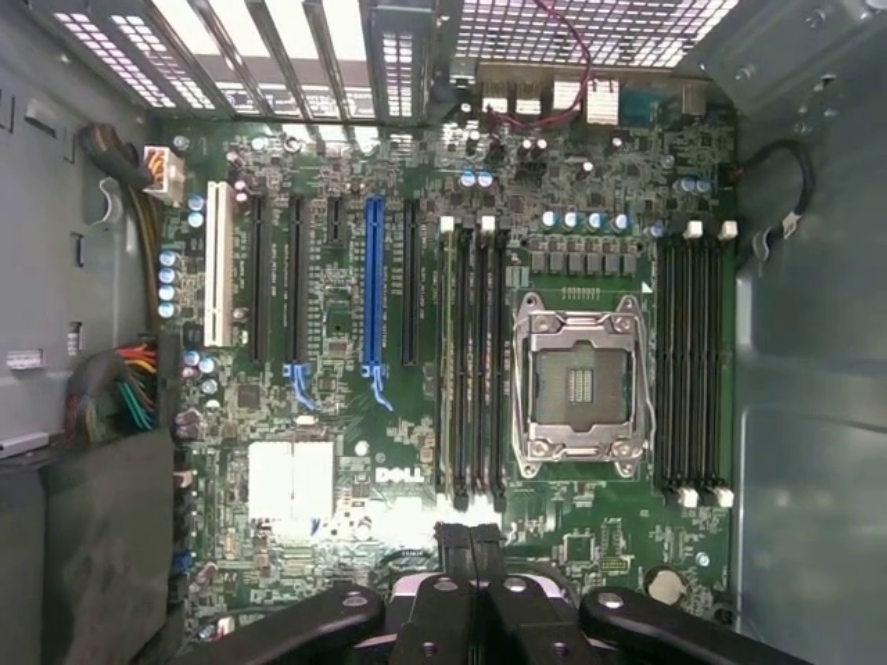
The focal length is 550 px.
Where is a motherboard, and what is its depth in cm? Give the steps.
Position in the image: (451, 322)
Edges: (183, 368), (730, 361)
Span in the image = sqrt((730 - 183)^2 + (368 - 361)^2) = 547 px
Actual span: about 30.5 cm
Distance from the camera = focal length * actual span / span in the image = 550 * 30.5 / 547 = 30.7 cm
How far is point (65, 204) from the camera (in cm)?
22.7
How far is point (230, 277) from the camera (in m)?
0.29
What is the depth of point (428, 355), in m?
0.30
